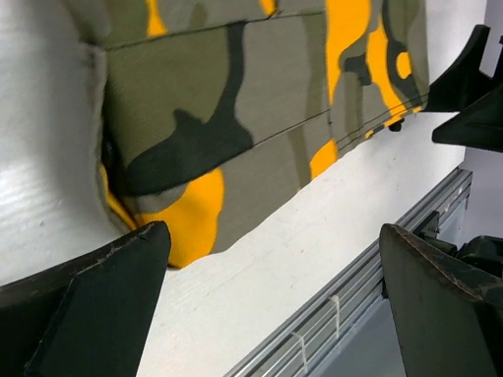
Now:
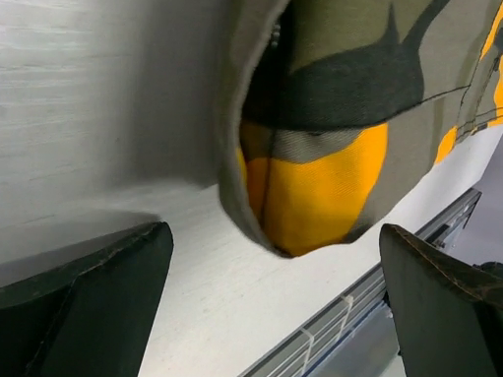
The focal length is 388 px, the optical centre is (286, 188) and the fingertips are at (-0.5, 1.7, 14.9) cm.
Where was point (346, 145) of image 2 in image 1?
[182, 194]
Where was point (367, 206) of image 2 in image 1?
[221, 226]
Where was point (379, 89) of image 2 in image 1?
[188, 157]
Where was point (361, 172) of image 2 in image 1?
[203, 206]
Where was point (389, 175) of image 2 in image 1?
[239, 200]
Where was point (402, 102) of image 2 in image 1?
[219, 157]
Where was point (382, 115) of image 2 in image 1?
[200, 170]
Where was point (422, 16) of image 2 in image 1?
[222, 99]
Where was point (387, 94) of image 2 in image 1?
[196, 158]
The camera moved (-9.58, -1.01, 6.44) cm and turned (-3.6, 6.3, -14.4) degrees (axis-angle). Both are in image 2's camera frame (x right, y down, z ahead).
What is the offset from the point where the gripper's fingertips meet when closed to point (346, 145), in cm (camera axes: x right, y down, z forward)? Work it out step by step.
Match in image 1: (182, 194)
Lens distortion: small
Without the rotation = (182, 194) rotated by (3.6, -6.3, 14.4) degrees = (140, 137)
Disparity in x = 140 - 346 = -206 px
Pixels from centre = 140 - 286 = -146 px
Depth = (focal length · move right - pixels from centre · move ahead) / disparity = (388 · (-9.58) - (-146) · 6.44) / (-206) = (-3717.04 - (-940.24)) / (-206) = -2776.8 / (-206) = 13.5 cm
Right of the camera = (x - centre x) · depth / focal length = (346 - 286) · 13.5 / 388 = 2.1 cm
Down from the camera = (y - centre y) · depth / focal length = (145 - 188) · 13.5 / 388 = -1.5 cm
Offset = (right, down, depth) - fingertips = (2.1, -1.5, 13.5) - (-0.5, 1.7, 14.9) = (2.6, -3.2, -1.4) cm
Between the fingers? no
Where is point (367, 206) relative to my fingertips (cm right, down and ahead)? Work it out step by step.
Match in image 1: (221, 226)
Lens distortion: small
Without the rotation = (221, 226) rotated by (3.6, -6.3, 14.4) degrees = (172, 179)
Disparity in x = 172 - 367 = -195 px
Pixels from centre = 172 - 286 = -114 px
Depth = (focal length · move right - pixels from centre · move ahead) / disparity = (388 · (-9.58) - (-114) · 6.44) / (-195) = (-3717.04 - (-734.16)) / (-195) = -2982.88 / (-195) = 15.3 cm
Right of the camera = (x - centre x) · depth / focal length = (367 - 286) · 15.3 / 388 = 3.2 cm
Down from the camera = (y - centre y) · depth / focal length = (206 - 188) · 15.3 / 388 = 0.7 cm
Offset = (right, down, depth) - fingertips = (3.2, 0.7, 15.3) - (-0.5, 1.7, 14.9) = (3.7, -1.0, 0.4) cm
Between the fingers? maybe
